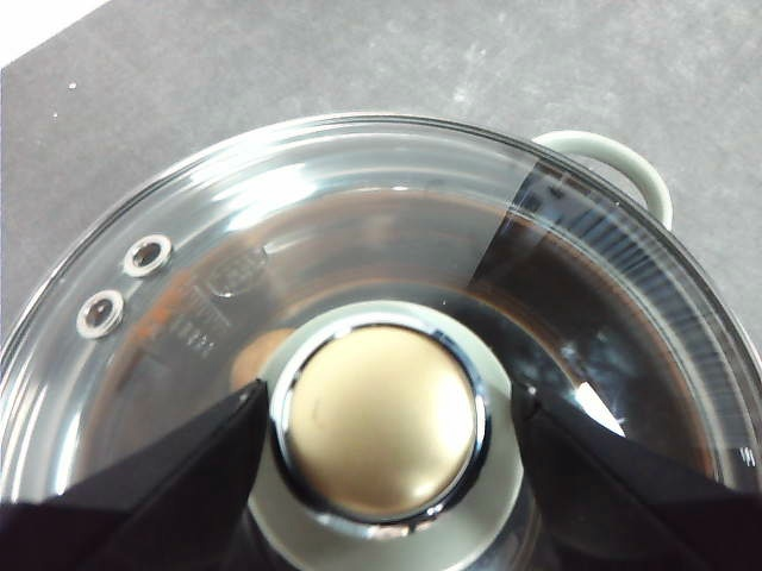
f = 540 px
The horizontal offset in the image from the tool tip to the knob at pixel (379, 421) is 0.2 cm to the left.
